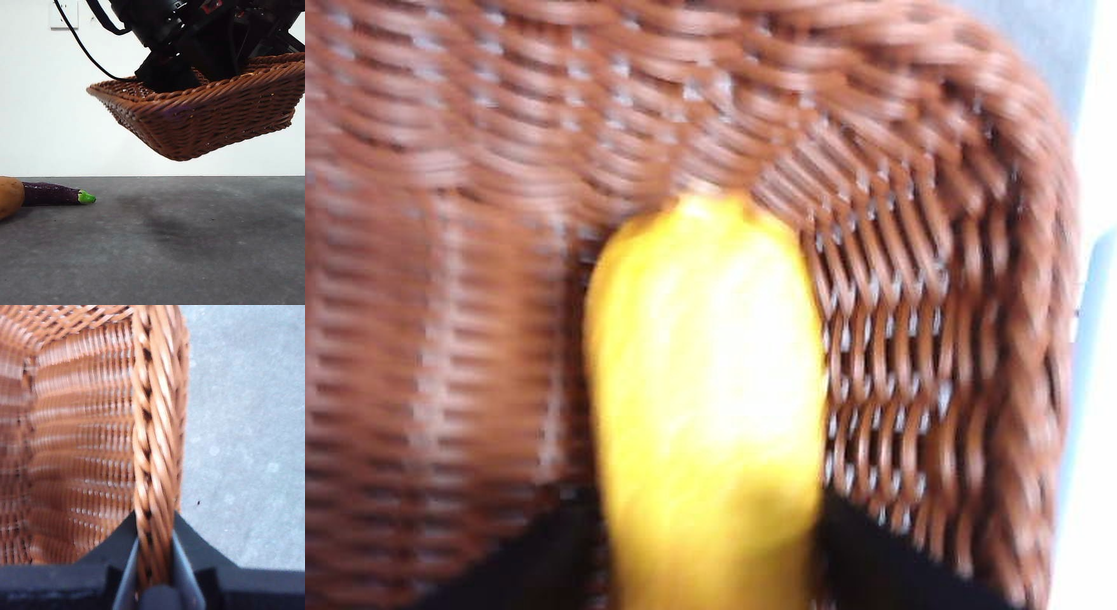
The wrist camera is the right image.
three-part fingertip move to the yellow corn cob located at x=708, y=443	1 mm right, 21 mm up, 15 mm back.
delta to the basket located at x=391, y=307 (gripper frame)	62 mm left, 35 mm up, 18 mm forward.
